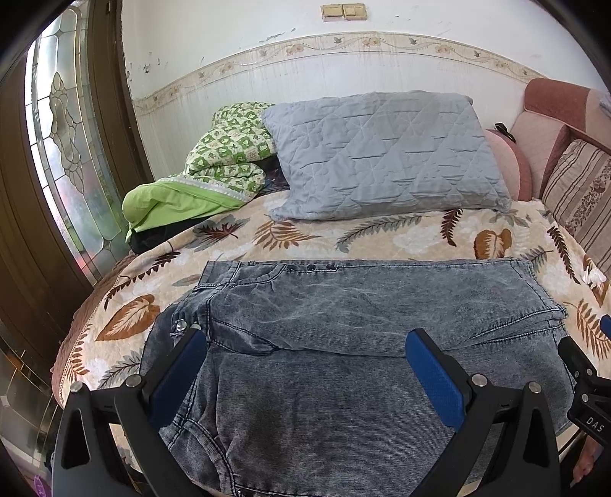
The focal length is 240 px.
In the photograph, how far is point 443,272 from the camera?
0.345m

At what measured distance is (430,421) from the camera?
173 mm

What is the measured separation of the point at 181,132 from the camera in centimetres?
90.1

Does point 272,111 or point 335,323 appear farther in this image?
point 272,111

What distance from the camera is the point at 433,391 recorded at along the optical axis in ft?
0.245

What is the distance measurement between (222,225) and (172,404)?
1.875 ft

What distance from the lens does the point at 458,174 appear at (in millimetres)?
456

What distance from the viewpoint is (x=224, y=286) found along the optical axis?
34.5 cm

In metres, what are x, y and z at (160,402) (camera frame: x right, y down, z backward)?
(-0.051, 0.050, -0.061)

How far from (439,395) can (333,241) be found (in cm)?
41.7

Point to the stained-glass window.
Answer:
(65, 153)

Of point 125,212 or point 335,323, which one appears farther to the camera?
point 125,212

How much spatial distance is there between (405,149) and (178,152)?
104.1 centimetres

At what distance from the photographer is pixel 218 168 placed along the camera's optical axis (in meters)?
0.597

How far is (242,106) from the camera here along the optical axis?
70.4cm

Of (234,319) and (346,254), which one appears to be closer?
(234,319)

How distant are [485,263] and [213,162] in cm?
69.3

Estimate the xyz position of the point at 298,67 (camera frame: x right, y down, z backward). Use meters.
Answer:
(-0.025, -0.765, -0.685)
